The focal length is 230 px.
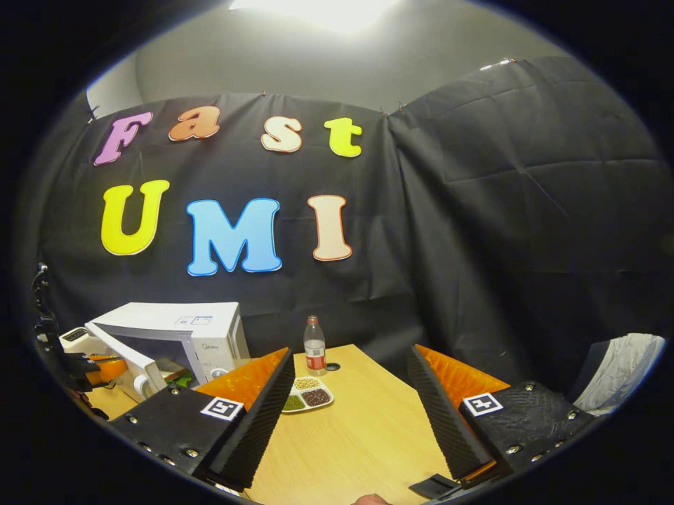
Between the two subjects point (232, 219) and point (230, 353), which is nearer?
point (230, 353)

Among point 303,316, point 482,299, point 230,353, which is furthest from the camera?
point 303,316

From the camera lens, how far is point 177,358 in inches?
16.07

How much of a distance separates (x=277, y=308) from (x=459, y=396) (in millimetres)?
811

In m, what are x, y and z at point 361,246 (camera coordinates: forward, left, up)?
(0.961, -0.104, 0.029)

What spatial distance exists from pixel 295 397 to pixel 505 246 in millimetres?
802

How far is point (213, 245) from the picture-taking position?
2.407 feet

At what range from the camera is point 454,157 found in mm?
707

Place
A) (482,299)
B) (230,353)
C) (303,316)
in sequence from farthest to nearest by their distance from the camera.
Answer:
(303,316), (482,299), (230,353)

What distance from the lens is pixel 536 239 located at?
1.538 feet

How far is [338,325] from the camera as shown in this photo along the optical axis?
890mm

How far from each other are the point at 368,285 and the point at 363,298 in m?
0.069

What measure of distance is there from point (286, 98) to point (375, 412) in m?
1.448

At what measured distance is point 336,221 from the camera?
92.8cm

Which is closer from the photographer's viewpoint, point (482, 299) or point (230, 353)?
point (230, 353)

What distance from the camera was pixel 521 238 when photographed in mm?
512

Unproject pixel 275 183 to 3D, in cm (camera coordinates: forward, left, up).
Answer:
(83.8, 24.7, 31.2)

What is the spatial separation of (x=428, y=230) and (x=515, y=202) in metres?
0.382

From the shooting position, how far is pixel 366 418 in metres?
0.397

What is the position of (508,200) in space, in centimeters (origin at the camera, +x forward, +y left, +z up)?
(53.8, -53.3, 18.8)

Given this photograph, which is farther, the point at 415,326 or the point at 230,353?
the point at 415,326

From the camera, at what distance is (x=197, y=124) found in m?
0.685

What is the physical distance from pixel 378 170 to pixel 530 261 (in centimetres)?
80.3
